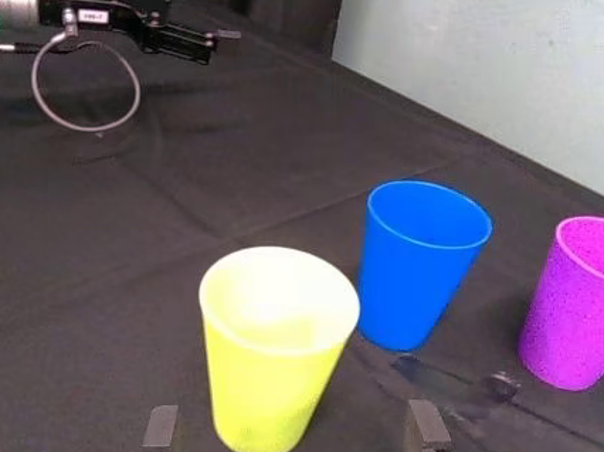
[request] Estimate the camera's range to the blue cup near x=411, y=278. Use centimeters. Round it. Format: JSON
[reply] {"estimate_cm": 28}
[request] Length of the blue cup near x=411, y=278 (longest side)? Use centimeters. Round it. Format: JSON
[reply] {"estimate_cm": 9}
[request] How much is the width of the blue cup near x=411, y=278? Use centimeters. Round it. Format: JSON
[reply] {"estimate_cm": 5}
